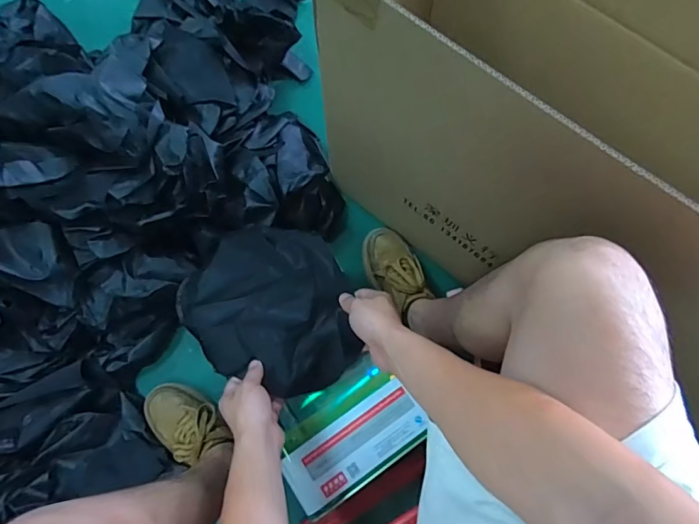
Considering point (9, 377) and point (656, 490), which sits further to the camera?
point (9, 377)

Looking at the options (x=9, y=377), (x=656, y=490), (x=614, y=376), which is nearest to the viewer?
(x=656, y=490)

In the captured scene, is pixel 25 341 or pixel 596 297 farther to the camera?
pixel 25 341

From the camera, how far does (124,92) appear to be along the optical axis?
2.542 ft

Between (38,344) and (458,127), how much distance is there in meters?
0.79

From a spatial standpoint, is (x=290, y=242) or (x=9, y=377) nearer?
(x=290, y=242)

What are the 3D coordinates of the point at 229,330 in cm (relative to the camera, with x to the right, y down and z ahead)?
(-17.7, 10.1, 66.3)

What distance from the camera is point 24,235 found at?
0.76 meters

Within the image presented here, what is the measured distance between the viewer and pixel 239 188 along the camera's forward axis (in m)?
0.86

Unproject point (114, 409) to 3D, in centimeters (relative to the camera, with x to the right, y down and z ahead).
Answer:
(-43.5, 27.2, 83.4)

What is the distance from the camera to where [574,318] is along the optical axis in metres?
0.38

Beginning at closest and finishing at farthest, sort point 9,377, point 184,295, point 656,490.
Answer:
1. point 656,490
2. point 184,295
3. point 9,377

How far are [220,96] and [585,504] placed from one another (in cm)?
83.6

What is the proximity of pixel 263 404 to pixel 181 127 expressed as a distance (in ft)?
1.66

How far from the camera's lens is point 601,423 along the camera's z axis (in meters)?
0.35

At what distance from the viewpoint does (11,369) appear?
2.552ft

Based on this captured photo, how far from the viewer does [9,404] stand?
2.531 ft

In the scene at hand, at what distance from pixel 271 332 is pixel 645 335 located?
458 millimetres

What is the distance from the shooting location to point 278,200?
84.8 centimetres

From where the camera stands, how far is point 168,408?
800mm

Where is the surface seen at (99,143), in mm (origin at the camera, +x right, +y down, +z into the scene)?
(-437, -207, 788)

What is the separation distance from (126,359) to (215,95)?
521 mm

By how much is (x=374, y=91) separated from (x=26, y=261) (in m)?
0.64
